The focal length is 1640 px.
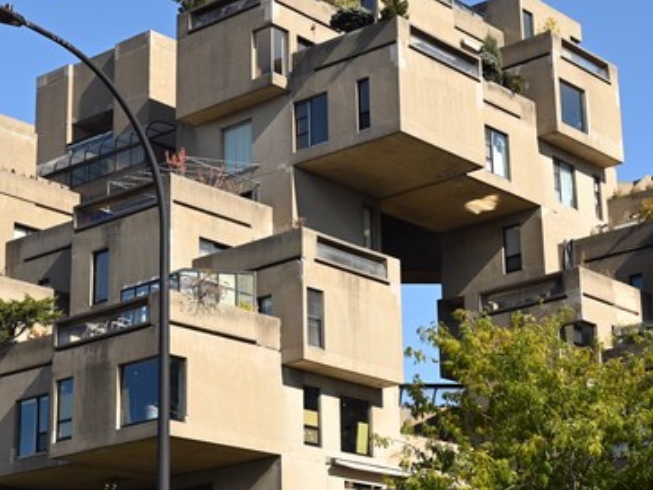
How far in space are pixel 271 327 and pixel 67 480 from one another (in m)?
8.57

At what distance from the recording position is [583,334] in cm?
5913

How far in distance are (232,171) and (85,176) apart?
25.4 feet

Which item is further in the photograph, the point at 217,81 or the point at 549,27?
the point at 549,27

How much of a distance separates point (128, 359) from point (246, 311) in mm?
4194

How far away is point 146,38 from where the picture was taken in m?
68.6

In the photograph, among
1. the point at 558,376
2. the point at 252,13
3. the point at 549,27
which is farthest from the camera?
the point at 549,27

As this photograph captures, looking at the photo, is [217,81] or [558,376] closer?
[558,376]

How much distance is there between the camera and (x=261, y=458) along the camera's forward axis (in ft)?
163

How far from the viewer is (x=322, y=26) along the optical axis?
64.6 meters

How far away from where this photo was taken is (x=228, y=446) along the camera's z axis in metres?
47.9

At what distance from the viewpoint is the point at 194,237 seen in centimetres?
5448

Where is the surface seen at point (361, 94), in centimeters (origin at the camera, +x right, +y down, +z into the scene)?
(126, -540, 5888)

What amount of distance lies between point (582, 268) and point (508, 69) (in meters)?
13.0

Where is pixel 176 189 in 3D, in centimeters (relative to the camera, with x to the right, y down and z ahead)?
(-494, -183, 5441)

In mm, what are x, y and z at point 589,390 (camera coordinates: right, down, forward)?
(5474, 3027, 34086)

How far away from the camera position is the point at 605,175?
71.2 meters

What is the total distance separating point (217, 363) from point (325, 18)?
21.2 metres

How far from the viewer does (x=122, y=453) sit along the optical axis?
48447mm

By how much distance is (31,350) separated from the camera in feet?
172

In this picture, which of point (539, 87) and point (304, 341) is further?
point (539, 87)

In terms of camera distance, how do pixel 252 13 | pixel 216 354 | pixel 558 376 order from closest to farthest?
1. pixel 558 376
2. pixel 216 354
3. pixel 252 13

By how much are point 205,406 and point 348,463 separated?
6.43 metres
